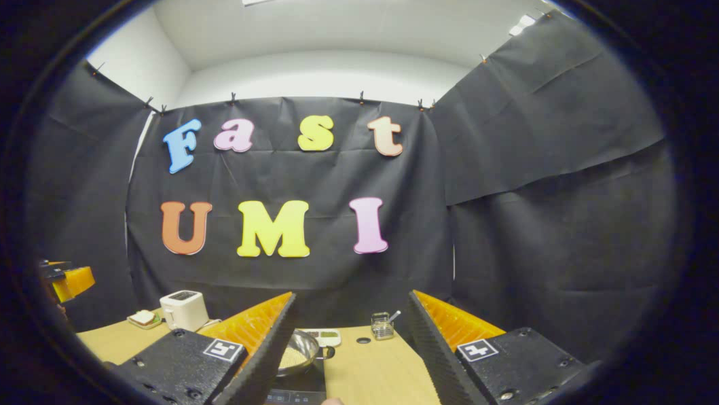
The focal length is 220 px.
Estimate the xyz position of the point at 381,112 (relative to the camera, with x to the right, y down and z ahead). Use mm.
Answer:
(152, -673, 1335)

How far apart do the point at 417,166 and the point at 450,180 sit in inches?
8.30

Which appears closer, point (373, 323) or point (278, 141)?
point (373, 323)

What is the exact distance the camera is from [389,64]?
7.013ft

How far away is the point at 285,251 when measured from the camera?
3.216 ft

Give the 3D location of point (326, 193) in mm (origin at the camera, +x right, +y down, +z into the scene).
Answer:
(-167, -53, 1097)

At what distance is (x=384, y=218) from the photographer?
1.081m

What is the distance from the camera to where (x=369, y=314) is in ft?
3.133

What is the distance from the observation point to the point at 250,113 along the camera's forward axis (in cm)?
112.2

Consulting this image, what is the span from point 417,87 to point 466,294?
2279 mm

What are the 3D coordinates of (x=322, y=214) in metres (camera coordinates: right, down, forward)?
(-0.178, 0.065, 1.061)

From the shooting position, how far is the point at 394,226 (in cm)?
108.8

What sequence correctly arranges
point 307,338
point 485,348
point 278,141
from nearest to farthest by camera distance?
point 485,348 < point 307,338 < point 278,141

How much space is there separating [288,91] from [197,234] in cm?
117.7

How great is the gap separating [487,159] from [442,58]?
2.673m

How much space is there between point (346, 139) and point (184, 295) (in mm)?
1251

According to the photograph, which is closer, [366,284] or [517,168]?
[517,168]

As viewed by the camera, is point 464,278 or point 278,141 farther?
point 278,141

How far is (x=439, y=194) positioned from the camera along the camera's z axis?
1.152 meters

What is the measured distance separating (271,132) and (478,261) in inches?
51.71

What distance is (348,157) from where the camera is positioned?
1177 millimetres

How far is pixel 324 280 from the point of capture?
3.171 ft

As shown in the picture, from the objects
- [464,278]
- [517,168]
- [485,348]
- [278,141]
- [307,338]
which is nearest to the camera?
[485,348]
